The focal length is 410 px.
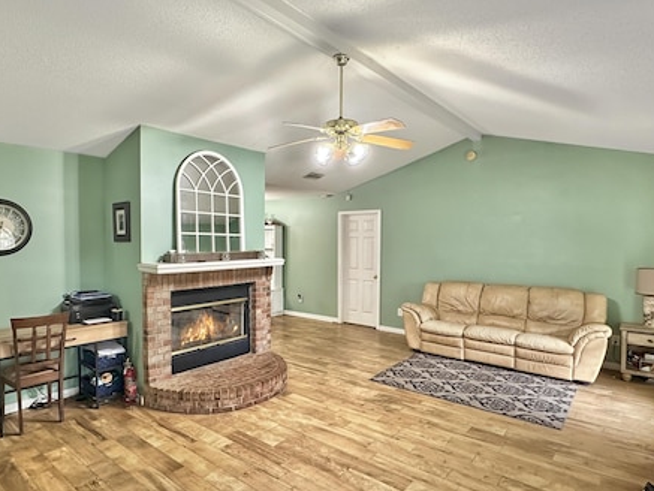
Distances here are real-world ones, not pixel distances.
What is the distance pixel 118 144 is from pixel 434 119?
3.45 meters

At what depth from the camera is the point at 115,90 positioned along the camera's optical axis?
10.3 ft

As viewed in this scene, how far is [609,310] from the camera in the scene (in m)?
5.36

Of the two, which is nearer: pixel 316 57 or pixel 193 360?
pixel 316 57

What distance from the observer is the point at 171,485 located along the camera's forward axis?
8.01ft

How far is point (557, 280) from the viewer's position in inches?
225

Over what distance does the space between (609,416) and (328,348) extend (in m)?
3.36

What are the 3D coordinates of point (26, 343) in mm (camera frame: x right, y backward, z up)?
(-2539, -3162, -829)

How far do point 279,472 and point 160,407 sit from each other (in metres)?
1.55

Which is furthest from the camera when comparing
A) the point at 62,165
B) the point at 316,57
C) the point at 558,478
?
the point at 62,165

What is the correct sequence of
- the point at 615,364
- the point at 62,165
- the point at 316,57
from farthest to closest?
the point at 615,364, the point at 62,165, the point at 316,57

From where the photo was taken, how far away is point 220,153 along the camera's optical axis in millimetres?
4596

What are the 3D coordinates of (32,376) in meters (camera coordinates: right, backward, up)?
(-2.45, -3.09, -1.09)

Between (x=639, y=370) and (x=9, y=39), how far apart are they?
21.0 feet

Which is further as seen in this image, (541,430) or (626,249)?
(626,249)

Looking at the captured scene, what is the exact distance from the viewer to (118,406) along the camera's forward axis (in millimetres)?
3657

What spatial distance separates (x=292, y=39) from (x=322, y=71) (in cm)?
58

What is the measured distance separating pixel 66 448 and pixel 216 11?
323cm

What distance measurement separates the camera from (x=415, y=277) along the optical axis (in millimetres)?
6948

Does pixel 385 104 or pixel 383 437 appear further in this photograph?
pixel 385 104

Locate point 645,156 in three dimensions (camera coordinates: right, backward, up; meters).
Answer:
(3.67, -5.24, 0.99)

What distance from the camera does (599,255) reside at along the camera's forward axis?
18.0 ft

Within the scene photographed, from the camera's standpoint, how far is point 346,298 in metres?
7.85
